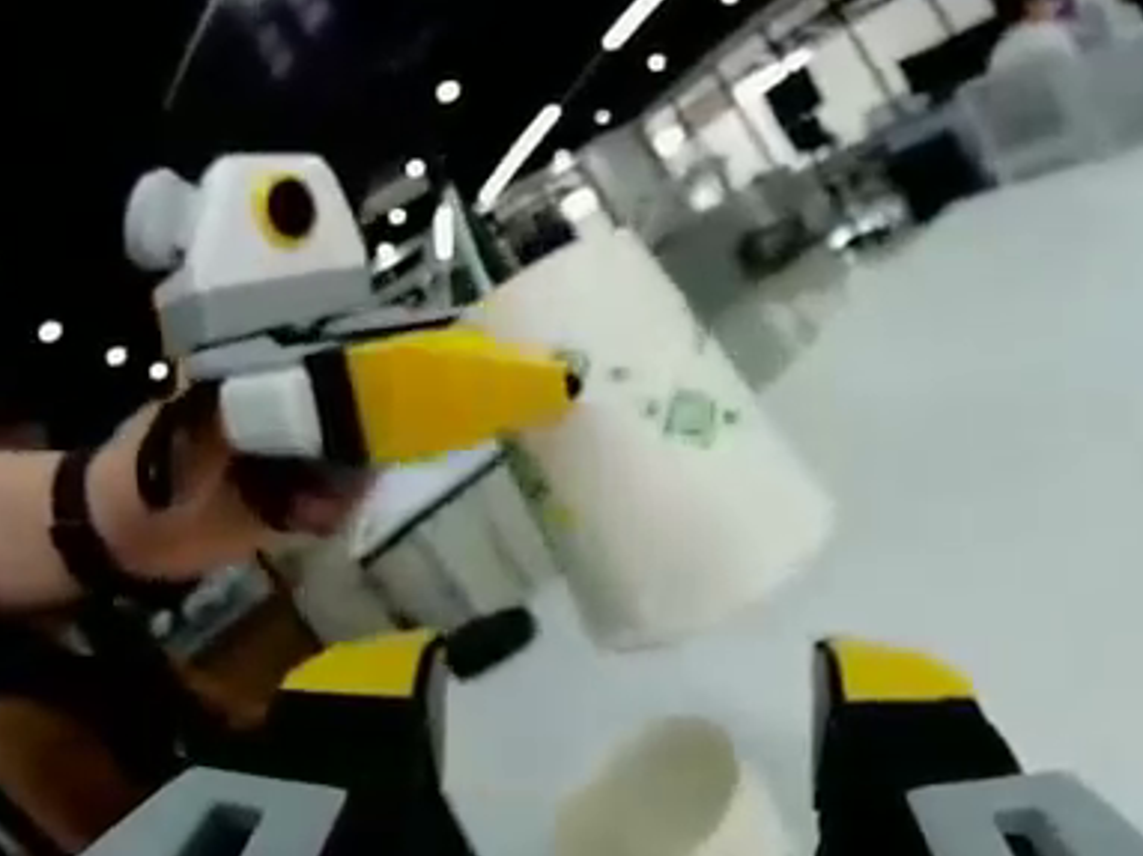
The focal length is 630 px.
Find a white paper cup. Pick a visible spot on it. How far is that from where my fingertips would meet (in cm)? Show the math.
Where the fingertips would meet: pixel (676, 622), depth: about 12.8 cm
White paper cup: pixel (672, 496), depth: about 12.9 cm
Ahead = object depth - fingertip depth = 12.9 - 12.8 = 0.1 cm
Right of the fingertips: about -0.1 cm
Down from the fingertips: about -2.8 cm
Total distance = sqrt(ahead^2 + right^2 + down^2) = sqrt(0.1^2 + (-0.1)^2 + (-2.8)^2) = 2.8 cm
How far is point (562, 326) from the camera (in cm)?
13.3
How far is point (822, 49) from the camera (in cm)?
545.8
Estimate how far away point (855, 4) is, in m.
5.086
